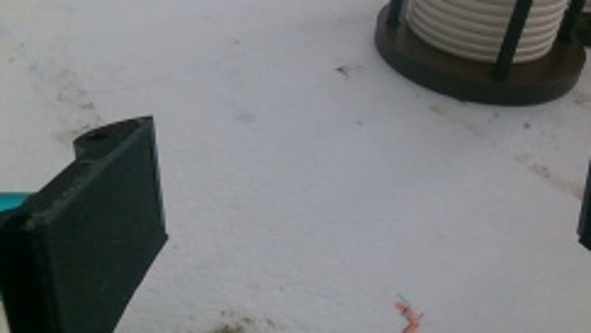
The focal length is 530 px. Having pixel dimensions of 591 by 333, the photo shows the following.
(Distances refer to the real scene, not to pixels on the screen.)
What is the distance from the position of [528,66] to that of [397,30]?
6.7cm

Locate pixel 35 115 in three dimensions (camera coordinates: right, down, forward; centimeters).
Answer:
(-10.3, -2.1, 21.5)

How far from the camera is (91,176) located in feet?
0.256

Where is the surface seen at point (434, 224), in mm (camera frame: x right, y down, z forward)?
(47, 20, 177)

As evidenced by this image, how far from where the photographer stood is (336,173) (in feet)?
0.642

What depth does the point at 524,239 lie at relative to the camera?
0.571ft

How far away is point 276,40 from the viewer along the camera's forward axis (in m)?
0.275

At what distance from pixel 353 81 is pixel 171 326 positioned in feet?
0.477

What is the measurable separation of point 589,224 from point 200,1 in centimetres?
26.2

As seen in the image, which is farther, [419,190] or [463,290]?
[419,190]

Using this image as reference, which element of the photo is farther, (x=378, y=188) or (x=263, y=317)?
(x=378, y=188)

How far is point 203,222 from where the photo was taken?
0.174 meters

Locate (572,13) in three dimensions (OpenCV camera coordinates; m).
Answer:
(0.141, -0.078, 0.257)

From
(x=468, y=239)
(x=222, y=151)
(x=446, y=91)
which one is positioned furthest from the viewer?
(x=446, y=91)

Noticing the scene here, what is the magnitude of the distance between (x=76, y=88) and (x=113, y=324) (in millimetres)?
172

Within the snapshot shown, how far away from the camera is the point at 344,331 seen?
145 millimetres

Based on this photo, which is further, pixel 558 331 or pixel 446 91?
pixel 446 91

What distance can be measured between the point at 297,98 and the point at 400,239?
8.8cm

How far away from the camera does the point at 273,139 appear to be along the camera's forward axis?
0.209 meters

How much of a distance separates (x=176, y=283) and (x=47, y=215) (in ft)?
0.306

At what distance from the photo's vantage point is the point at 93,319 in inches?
3.01

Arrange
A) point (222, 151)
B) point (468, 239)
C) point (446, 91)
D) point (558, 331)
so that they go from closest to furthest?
point (558, 331) → point (468, 239) → point (222, 151) → point (446, 91)

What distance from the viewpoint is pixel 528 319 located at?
0.493 ft
